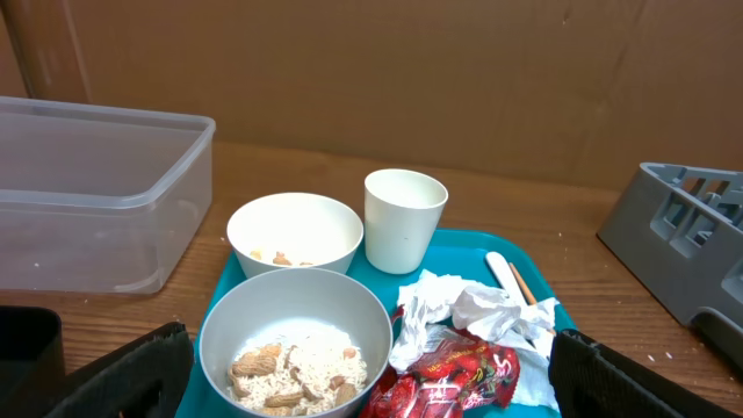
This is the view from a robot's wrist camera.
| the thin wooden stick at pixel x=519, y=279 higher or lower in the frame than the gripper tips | higher |
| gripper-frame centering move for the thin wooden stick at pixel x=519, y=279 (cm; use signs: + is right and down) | (14.9, 15.8) |
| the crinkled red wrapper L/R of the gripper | right |
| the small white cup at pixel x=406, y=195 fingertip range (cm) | 29.2 |
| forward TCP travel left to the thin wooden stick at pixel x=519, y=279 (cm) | 24.1 |
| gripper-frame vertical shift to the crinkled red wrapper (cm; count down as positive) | 10.6 |
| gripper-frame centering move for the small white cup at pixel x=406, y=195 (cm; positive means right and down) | (3.5, 8.3) |
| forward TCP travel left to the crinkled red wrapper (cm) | 7.9 |
